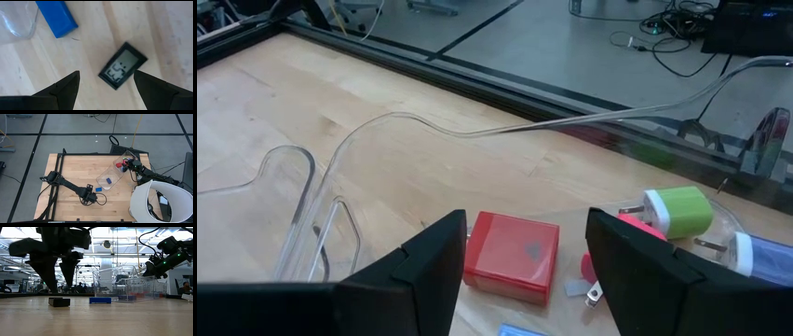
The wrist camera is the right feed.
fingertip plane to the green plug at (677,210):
66 mm
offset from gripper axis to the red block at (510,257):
left: 2 mm, down: 58 mm
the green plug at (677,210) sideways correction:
right: 99 mm
